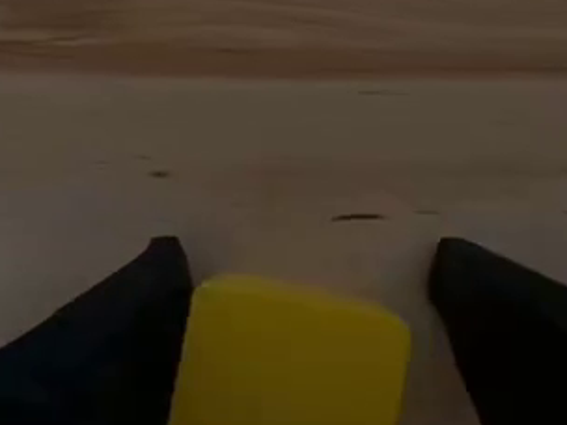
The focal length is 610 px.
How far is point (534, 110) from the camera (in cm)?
10.6
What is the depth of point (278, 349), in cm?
8.4
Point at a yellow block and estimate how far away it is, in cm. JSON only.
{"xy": [284, 381], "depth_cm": 8.3}
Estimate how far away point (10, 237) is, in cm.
10.8
